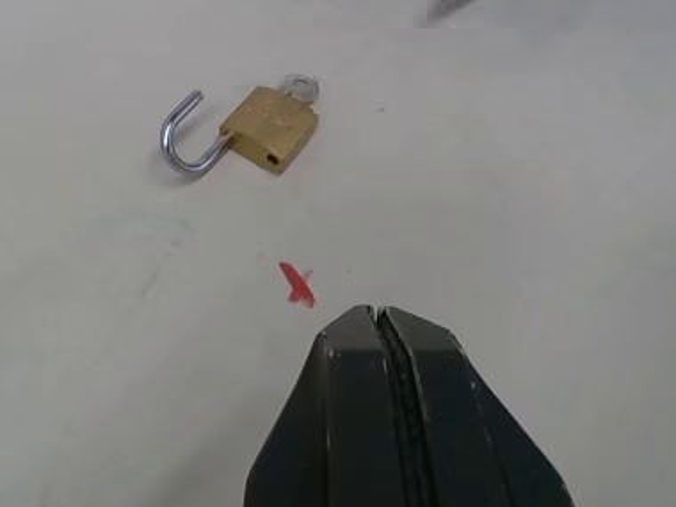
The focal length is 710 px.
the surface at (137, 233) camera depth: 0.20 metres
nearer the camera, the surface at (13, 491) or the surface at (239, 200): the surface at (13, 491)
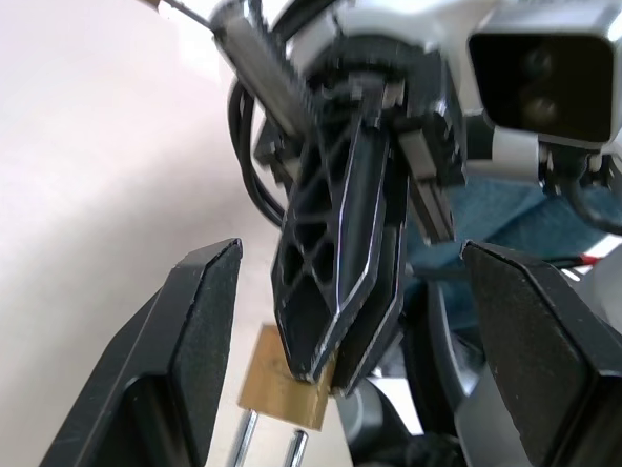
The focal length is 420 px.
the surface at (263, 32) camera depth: 0.11 metres
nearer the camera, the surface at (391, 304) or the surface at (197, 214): the surface at (391, 304)
